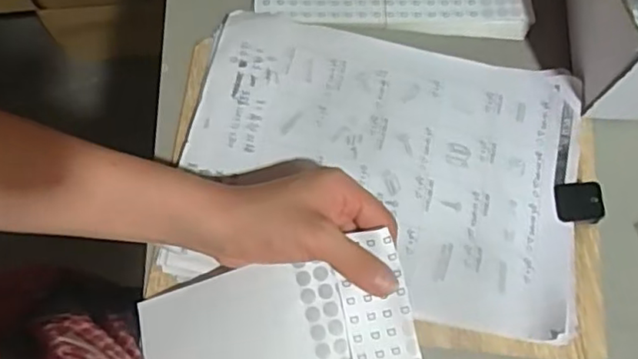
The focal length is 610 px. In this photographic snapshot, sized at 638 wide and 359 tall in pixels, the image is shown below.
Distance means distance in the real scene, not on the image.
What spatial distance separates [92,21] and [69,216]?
98.9 cm

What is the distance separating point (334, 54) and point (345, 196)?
0.144m

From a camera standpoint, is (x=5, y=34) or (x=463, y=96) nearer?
(x=463, y=96)

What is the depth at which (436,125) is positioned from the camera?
0.481m

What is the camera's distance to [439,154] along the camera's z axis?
47.5 centimetres

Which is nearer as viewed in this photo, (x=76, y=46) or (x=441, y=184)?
(x=441, y=184)

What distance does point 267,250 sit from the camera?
15.25 inches

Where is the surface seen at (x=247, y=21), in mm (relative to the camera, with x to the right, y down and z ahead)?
(-58, -129, 498)

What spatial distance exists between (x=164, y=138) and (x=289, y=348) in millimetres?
188

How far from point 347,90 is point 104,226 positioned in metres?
0.214

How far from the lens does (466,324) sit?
436 millimetres

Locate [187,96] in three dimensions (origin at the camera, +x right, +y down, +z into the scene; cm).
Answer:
(-10.5, -6.6, 48.5)

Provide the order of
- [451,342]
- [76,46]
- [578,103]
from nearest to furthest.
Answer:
[451,342] < [578,103] < [76,46]

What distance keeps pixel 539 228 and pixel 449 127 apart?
0.326 ft

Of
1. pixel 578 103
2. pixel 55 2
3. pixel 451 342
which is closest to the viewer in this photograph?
pixel 451 342

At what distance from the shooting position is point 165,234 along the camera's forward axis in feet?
1.276

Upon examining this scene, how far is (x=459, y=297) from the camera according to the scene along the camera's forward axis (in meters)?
0.441

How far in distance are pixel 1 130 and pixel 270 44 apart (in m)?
0.217

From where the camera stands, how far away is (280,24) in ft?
1.643

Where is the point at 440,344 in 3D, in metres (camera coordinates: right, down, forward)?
(0.085, 0.114, 0.437)

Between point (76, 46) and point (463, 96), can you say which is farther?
point (76, 46)

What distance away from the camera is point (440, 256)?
452mm

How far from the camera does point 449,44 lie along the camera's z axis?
508 millimetres
